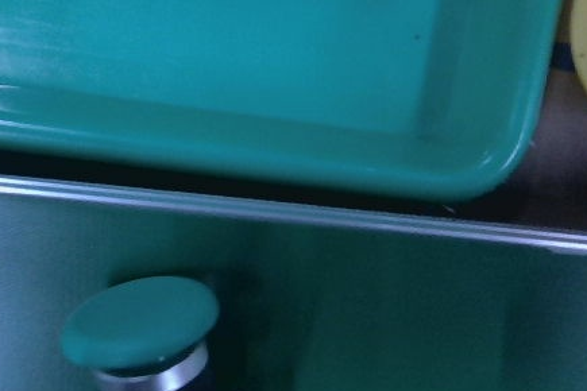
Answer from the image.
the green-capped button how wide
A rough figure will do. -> 4 cm
